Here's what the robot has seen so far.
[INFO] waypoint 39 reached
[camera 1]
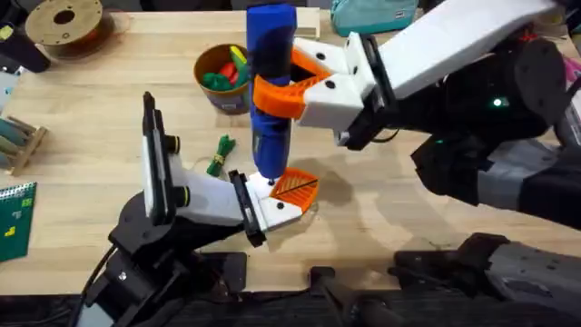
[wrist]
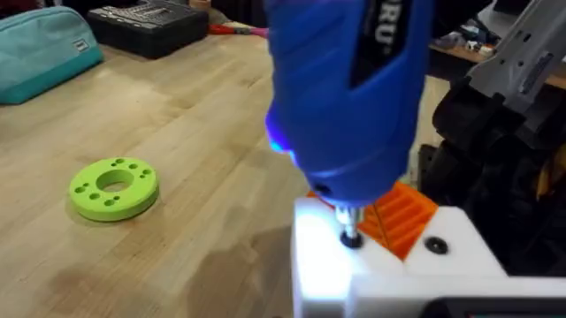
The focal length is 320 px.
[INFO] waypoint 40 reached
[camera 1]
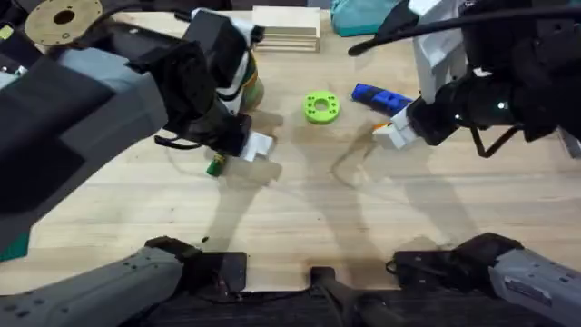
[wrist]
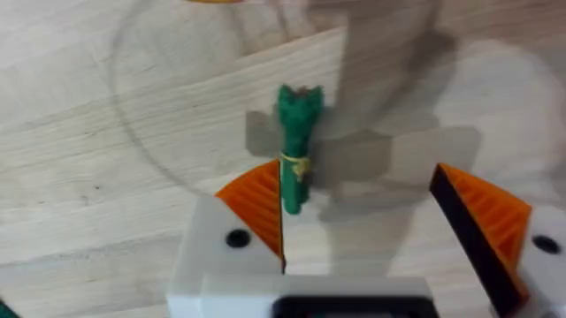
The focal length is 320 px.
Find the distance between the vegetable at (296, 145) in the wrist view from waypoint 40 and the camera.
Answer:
24.8 centimetres.
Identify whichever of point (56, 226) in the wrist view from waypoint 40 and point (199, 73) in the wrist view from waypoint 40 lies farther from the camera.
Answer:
Point (56, 226) in the wrist view from waypoint 40.
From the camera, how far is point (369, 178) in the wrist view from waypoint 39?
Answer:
13.3 centimetres.
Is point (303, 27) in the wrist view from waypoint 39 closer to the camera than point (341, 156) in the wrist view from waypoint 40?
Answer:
Yes.
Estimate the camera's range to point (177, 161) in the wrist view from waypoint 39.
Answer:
43.3 centimetres.
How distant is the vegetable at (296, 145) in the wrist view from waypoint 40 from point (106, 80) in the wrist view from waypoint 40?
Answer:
16.5 centimetres.
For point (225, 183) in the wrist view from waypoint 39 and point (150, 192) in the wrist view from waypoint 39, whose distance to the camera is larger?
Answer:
Point (225, 183) in the wrist view from waypoint 39.
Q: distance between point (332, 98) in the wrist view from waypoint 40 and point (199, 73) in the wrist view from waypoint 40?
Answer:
10.7 centimetres.
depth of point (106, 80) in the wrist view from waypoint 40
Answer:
26.4 centimetres.
